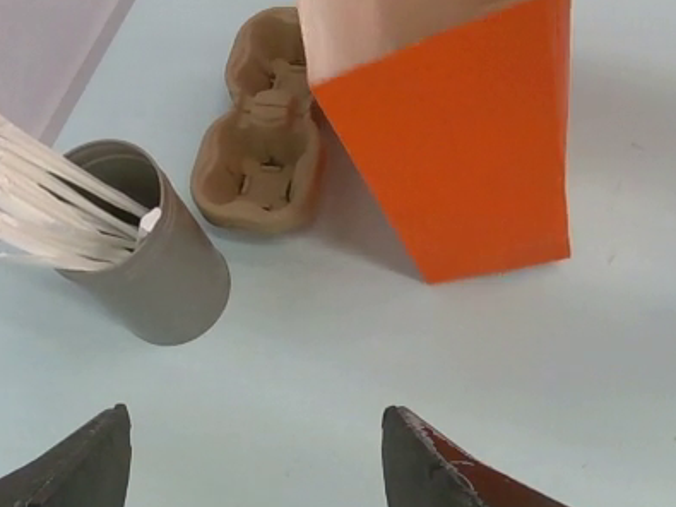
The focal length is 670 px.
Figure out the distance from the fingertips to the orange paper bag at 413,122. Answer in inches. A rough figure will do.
The fingertips are 10 inches from the orange paper bag at 413,122.

